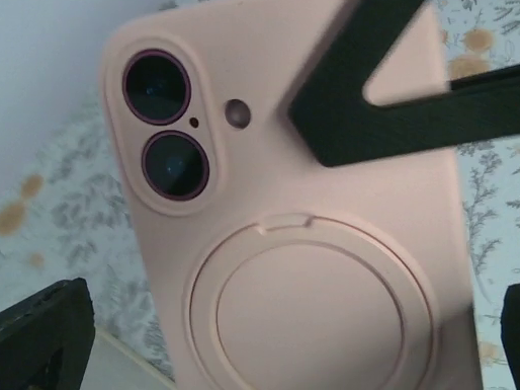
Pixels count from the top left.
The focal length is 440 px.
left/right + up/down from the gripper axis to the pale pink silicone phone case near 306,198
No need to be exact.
0 cm right and 2 cm up.
